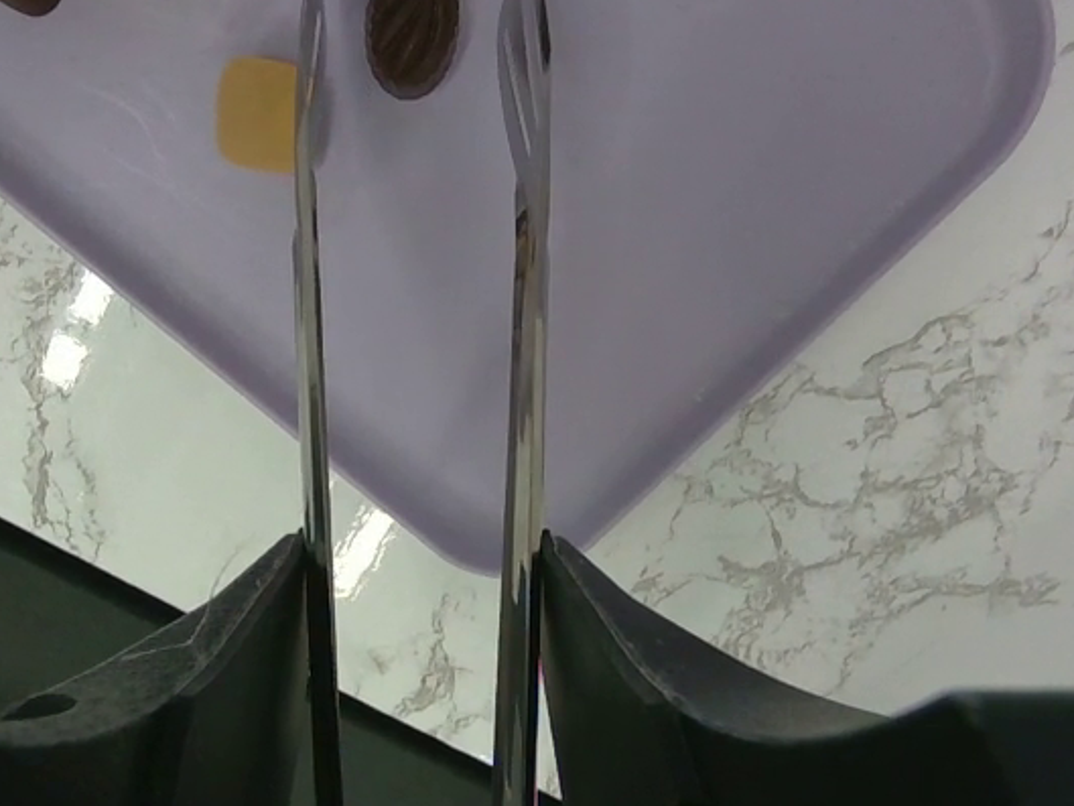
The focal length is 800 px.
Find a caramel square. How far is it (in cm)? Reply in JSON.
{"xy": [258, 114], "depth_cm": 20.6}
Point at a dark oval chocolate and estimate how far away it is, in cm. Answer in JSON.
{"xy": [411, 21], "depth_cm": 19.8}
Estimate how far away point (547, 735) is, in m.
0.290
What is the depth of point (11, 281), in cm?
23.2
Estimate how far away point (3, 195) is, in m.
0.209
